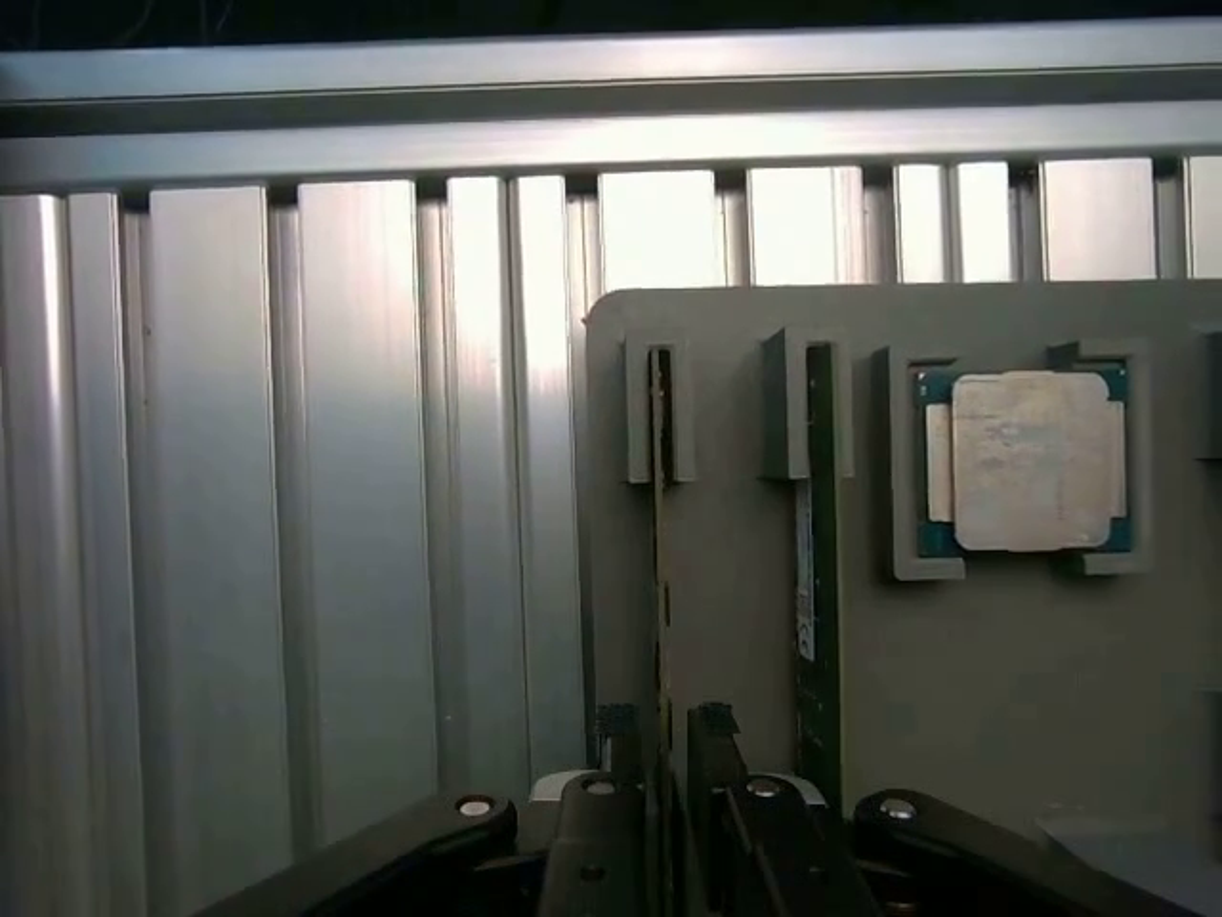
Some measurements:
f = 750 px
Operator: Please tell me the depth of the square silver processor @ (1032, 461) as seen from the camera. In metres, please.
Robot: 0.180 metres.
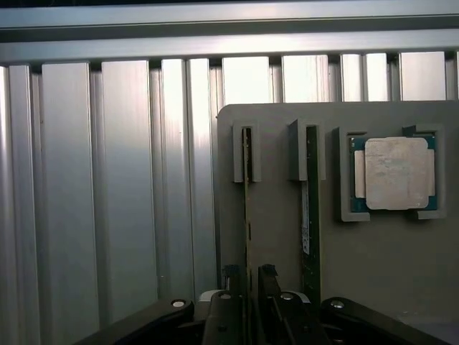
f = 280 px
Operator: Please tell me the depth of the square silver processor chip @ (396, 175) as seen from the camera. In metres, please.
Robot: 0.167 metres.
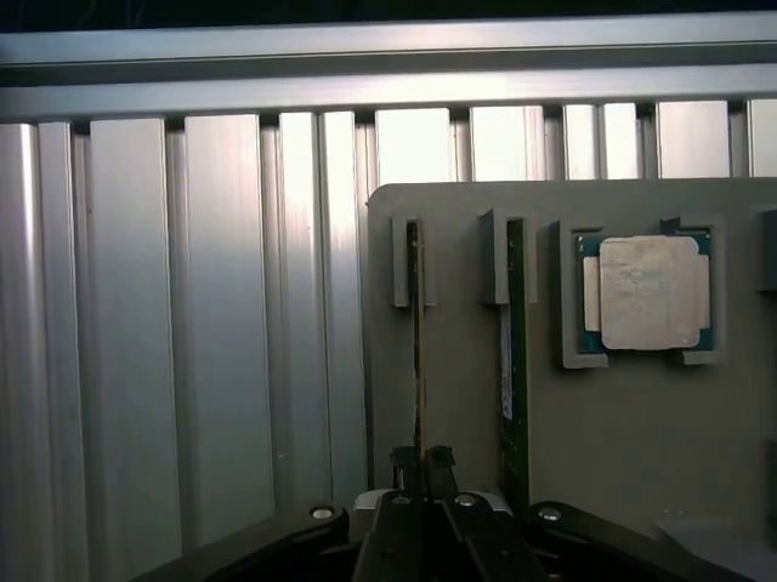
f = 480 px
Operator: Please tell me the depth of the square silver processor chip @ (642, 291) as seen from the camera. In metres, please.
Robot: 0.180 metres.
